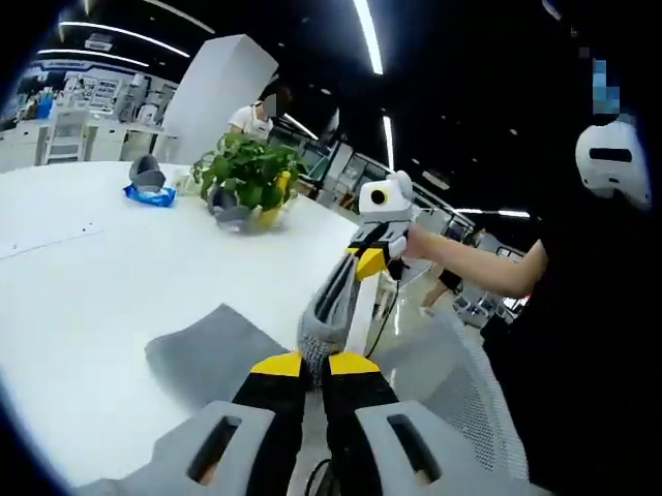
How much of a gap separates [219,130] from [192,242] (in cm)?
307.3

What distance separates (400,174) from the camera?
1.050ft

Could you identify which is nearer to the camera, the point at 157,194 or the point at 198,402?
the point at 198,402

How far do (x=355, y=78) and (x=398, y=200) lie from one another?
3.539 m

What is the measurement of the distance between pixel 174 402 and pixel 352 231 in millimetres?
1371

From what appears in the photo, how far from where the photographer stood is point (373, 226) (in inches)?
13.01

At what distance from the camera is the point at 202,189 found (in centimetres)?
61.3

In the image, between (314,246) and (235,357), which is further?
(314,246)

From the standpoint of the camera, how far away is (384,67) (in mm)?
1810

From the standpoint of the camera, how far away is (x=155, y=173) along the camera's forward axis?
443 millimetres

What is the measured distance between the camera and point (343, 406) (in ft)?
0.198

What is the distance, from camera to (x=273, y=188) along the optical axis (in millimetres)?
672

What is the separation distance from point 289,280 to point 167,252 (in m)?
0.296

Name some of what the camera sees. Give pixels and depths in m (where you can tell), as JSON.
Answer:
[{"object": "white table", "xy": [83, 289]}, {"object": "grey towel", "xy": [212, 346], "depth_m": 0.257}]

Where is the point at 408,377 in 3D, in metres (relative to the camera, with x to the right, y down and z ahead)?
(0.136, 0.204, 0.292)

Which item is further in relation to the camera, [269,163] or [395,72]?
[395,72]

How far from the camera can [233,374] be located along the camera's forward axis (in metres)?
0.235

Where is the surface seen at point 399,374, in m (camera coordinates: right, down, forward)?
(0.127, 0.207, 0.309)
